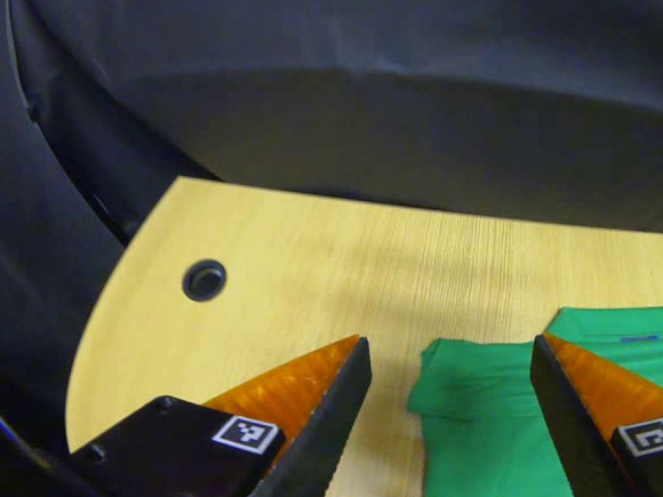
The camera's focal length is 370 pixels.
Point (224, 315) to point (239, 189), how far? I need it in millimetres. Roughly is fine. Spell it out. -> One hundred ninety-six millimetres.
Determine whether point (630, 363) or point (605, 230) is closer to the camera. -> Point (630, 363).
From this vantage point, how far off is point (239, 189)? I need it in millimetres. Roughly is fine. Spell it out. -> Four hundred seventy-eight millimetres.
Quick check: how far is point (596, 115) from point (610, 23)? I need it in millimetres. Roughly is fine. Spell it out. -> Eighty-nine millimetres.
